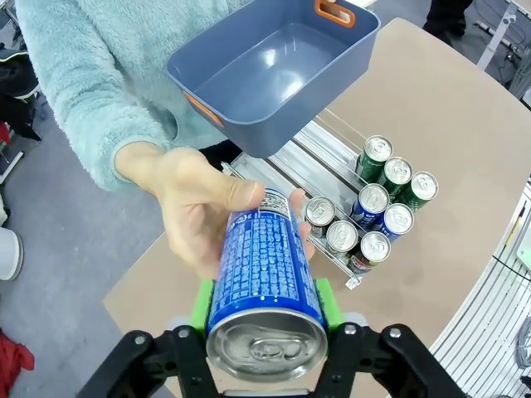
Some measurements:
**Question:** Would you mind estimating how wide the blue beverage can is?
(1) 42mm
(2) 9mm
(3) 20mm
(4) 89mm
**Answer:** (1) 42mm

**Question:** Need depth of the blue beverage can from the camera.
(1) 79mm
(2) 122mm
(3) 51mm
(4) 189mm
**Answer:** (2) 122mm

